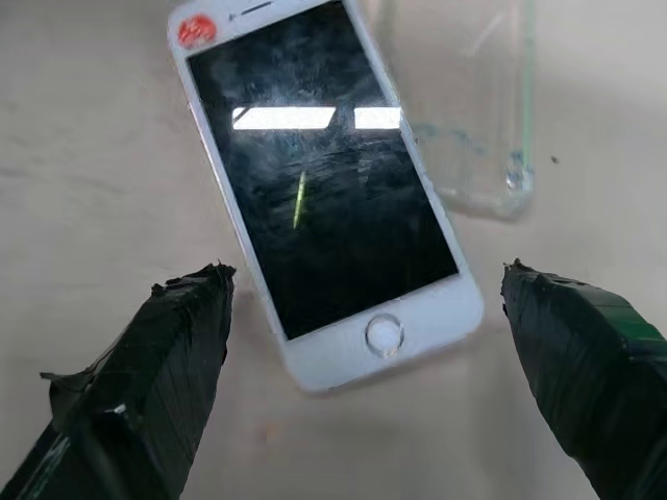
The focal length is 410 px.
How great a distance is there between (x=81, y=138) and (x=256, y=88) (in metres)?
0.053

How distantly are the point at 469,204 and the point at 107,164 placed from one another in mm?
108

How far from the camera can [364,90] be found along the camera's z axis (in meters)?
0.116

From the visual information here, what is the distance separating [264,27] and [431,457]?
5.05 inches

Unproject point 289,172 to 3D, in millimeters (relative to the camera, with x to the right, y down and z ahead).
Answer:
(-11, -21, 112)

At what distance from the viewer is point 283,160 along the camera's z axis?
0.370 feet

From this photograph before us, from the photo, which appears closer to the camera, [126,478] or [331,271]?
[126,478]

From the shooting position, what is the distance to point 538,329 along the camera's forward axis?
83 mm

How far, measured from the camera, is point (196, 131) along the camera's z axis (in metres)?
0.122

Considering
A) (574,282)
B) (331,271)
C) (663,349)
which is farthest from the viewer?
(331,271)

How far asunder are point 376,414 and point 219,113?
93 mm

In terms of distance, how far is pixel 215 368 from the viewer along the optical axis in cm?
8.8

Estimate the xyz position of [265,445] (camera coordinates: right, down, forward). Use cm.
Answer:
(-1.6, 4.9, 10.2)

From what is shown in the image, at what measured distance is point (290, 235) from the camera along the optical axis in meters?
0.109

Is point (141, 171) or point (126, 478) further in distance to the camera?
point (141, 171)

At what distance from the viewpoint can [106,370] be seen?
6.1cm

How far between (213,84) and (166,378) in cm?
8.5

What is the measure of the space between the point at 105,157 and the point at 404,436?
11.4 cm

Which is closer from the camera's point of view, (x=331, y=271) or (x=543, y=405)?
(x=543, y=405)

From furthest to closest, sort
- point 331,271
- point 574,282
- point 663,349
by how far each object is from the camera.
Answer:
point 331,271, point 574,282, point 663,349

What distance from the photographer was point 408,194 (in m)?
0.112

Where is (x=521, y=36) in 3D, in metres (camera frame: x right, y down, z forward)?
(0.069, -0.076, 0.144)

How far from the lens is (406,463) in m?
0.106
